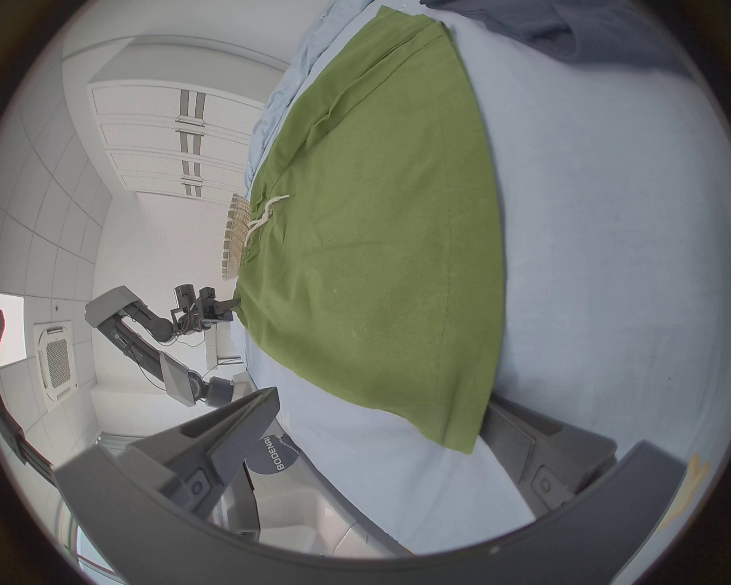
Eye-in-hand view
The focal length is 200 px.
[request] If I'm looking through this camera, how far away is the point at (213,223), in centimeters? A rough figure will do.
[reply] ~212 cm
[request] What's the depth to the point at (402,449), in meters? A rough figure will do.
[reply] ~0.09 m
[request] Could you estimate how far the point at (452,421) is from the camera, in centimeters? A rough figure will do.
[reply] ~7 cm
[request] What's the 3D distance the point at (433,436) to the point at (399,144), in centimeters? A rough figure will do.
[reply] ~16 cm
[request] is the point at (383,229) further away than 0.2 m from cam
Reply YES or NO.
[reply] NO
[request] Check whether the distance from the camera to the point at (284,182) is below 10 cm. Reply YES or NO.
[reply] NO
